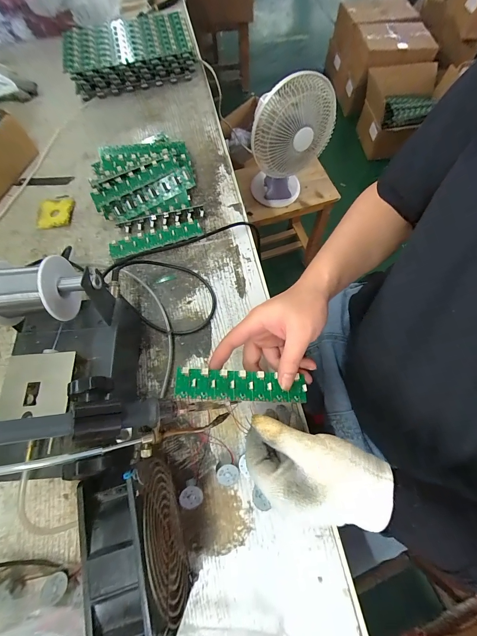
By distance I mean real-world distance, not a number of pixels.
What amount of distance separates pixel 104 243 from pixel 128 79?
1.186ft

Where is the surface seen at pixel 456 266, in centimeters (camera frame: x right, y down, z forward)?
(19.8, -4.7, 25.5)

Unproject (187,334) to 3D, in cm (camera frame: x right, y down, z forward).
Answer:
(-6.8, 2.3, 37.6)

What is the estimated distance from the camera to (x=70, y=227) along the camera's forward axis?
448 millimetres

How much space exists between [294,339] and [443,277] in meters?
0.154

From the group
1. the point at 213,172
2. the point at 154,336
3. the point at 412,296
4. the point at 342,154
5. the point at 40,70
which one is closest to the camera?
the point at 412,296

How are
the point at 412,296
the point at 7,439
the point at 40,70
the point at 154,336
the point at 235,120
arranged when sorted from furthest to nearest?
the point at 235,120
the point at 40,70
the point at 154,336
the point at 412,296
the point at 7,439

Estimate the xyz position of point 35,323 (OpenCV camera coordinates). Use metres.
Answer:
(-0.225, 0.006, 0.312)

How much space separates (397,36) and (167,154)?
1435 millimetres

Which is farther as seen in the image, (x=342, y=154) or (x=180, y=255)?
(x=342, y=154)

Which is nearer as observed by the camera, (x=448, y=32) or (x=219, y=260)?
(x=219, y=260)

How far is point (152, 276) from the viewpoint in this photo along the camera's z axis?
0.413 metres

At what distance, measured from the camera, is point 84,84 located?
0.532 meters

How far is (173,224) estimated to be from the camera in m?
0.447

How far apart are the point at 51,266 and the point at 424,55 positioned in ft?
5.529

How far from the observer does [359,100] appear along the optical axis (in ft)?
4.025

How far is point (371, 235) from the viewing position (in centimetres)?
36.5

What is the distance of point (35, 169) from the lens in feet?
1.649

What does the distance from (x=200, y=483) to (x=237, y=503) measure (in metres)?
0.045

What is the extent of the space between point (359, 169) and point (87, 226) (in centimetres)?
135.7

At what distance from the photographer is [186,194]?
44.3cm

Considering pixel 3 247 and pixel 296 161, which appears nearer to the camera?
pixel 3 247

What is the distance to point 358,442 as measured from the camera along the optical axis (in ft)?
1.343
